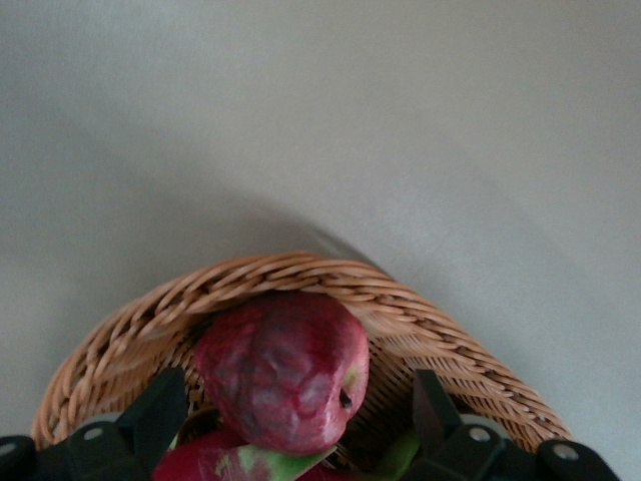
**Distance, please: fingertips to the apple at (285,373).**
16 mm

